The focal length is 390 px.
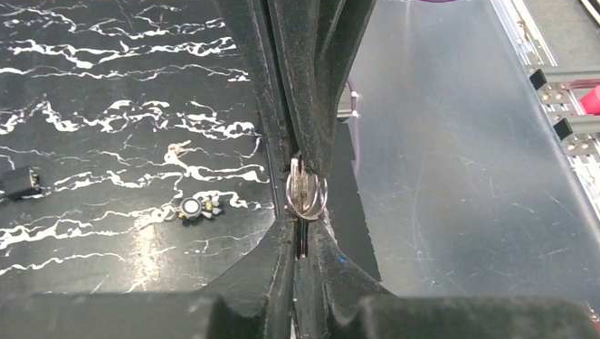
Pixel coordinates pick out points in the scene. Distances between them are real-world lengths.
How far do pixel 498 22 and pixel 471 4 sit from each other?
0.065 metres

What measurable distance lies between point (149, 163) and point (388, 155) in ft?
1.130

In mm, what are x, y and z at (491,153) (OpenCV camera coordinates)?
(313, -26, 631)

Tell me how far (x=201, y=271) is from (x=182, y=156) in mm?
161

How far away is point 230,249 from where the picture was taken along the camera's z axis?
494mm

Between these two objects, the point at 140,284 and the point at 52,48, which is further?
the point at 52,48

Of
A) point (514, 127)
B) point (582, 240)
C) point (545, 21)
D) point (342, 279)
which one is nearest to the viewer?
point (342, 279)

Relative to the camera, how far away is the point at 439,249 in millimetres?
540

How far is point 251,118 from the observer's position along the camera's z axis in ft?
1.922

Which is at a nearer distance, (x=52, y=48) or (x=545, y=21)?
(x=52, y=48)

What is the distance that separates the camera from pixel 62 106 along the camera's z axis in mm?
546

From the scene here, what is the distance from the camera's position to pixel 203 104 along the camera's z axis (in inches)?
22.96

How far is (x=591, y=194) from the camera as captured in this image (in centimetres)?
62.6

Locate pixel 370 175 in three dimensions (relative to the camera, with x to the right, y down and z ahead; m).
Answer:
(0.104, 0.009, 0.575)

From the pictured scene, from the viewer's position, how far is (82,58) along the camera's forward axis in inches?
23.04

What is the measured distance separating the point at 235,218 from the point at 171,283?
0.111 m

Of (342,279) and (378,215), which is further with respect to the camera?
(378,215)

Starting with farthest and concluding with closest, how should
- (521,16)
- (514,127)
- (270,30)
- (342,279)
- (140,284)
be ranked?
(521,16), (514,127), (140,284), (270,30), (342,279)

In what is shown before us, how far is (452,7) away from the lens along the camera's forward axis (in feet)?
2.559

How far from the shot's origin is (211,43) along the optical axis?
637 millimetres

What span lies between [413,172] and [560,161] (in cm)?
27.5

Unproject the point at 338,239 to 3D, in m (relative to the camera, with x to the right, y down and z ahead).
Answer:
(0.052, 0.093, 0.523)

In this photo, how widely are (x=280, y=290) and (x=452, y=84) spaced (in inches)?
27.05
